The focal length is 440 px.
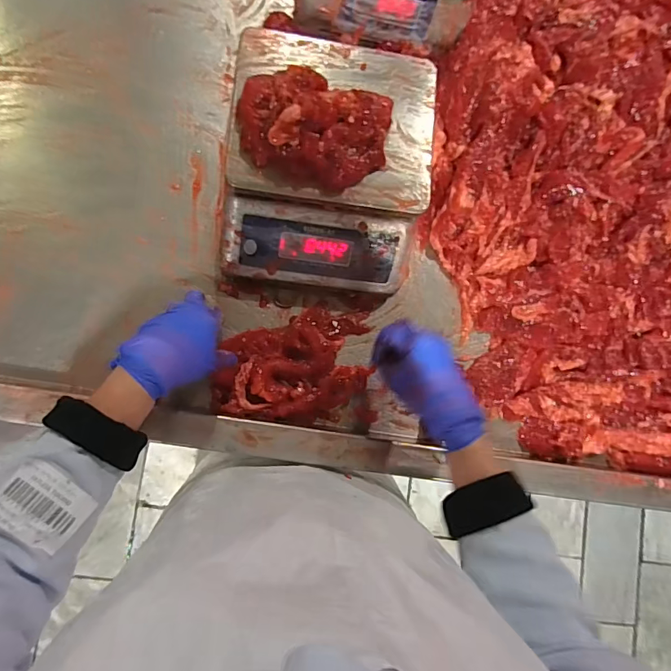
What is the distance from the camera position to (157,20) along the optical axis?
59.5cm

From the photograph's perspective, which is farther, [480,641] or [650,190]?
[650,190]

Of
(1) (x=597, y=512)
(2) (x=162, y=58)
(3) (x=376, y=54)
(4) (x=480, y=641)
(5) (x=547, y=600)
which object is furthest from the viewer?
(1) (x=597, y=512)

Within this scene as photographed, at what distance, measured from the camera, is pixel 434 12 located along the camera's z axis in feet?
1.980

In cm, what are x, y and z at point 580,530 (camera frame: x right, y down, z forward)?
(77.6, 62.5, 145.7)

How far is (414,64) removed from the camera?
20.52 inches

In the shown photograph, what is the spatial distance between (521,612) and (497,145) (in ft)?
1.790

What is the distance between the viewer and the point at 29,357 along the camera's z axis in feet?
1.599

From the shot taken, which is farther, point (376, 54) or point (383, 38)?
point (383, 38)

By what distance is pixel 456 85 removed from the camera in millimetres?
619

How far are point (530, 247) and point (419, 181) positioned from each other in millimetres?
200

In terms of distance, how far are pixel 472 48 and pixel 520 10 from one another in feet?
0.343

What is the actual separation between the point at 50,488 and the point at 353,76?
50.6cm

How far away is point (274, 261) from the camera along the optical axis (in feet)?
1.715

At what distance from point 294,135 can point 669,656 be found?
190.5cm

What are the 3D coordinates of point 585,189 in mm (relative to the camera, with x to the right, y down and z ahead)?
(319, -187, 606)

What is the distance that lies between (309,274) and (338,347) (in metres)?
0.098

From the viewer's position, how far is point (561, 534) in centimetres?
144.1

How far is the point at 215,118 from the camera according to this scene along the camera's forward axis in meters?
0.580

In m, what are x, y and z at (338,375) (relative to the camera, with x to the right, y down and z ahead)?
(0.002, 0.051, 0.556)

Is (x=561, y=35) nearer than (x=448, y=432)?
No

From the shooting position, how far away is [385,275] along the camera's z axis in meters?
0.550

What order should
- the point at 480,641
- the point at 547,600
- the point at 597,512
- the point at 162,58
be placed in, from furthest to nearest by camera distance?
the point at 597,512
the point at 162,58
the point at 547,600
the point at 480,641
